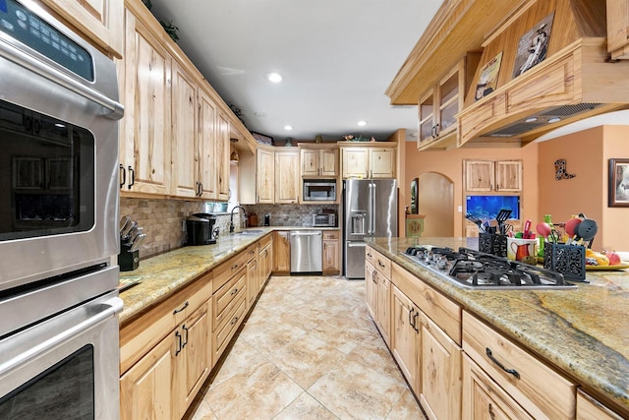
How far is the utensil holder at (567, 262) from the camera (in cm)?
116.0
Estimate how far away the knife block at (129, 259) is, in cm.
139.4
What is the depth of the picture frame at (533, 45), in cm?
122.2
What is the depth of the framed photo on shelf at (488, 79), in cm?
151.9
